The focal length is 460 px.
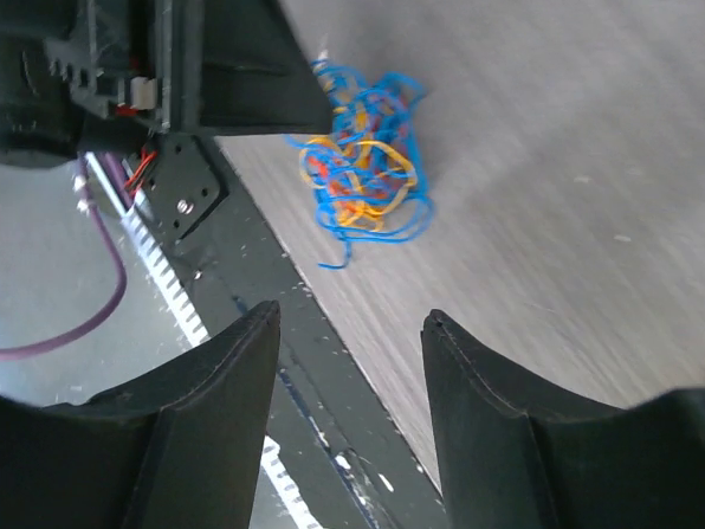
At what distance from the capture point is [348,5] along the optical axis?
268 millimetres

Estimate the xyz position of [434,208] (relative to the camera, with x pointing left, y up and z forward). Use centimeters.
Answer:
(-4.7, 3.2, 26.4)

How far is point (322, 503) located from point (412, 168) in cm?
25.3

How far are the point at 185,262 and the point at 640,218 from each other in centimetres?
30.8

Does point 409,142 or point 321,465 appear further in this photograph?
point 321,465

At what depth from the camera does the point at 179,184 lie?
35.0 cm

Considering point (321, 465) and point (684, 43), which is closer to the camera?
point (684, 43)

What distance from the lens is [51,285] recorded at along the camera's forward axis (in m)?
0.47

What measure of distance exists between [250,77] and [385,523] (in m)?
0.29

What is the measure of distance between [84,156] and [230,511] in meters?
0.41

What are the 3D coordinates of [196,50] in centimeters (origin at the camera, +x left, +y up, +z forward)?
(4.7, 6.5, 14.0)

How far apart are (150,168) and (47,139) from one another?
0.316 ft

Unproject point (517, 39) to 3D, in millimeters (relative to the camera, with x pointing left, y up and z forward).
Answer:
(-83, 113, 229)

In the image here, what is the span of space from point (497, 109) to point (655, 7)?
7.8cm

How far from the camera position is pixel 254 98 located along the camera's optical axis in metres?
0.17

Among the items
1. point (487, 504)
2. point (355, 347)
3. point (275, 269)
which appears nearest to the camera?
point (487, 504)

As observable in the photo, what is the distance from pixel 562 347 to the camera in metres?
0.24

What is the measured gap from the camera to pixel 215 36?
15.6 centimetres

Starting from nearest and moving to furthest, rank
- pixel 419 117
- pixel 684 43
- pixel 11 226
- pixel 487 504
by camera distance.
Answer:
pixel 487 504 → pixel 684 43 → pixel 419 117 → pixel 11 226

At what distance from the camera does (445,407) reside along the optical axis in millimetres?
107

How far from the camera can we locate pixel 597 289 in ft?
0.76

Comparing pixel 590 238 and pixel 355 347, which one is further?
pixel 355 347

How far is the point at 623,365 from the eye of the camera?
0.23 metres
